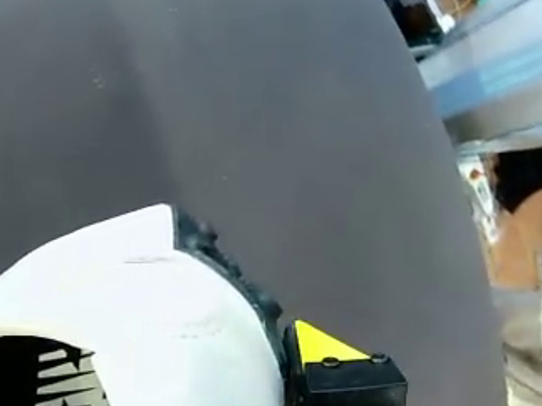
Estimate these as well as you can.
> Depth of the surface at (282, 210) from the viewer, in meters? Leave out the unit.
0.329
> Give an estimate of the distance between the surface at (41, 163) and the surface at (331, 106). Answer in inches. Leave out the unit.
11.3
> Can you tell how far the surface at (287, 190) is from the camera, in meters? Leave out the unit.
0.332
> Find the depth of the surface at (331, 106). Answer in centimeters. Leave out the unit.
35.0
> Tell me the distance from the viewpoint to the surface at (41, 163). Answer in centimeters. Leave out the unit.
26.8
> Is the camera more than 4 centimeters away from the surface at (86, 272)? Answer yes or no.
Yes
